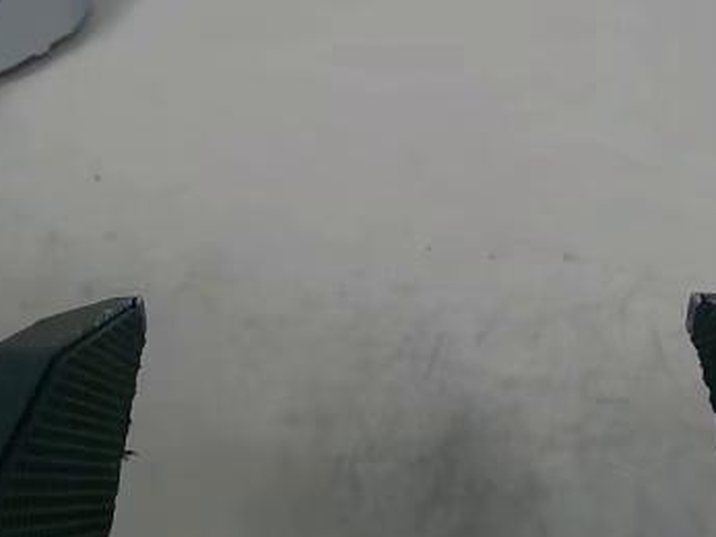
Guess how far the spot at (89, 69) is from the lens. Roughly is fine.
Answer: About 25 cm from the camera.
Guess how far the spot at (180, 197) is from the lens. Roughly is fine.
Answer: About 21 cm from the camera.
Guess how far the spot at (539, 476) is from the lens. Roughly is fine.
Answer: About 15 cm from the camera.
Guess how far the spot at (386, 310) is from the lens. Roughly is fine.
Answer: About 18 cm from the camera.
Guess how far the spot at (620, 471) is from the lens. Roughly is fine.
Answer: About 15 cm from the camera.
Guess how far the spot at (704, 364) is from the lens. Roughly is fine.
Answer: About 10 cm from the camera.
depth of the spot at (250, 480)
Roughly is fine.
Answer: Roughly 15 cm.
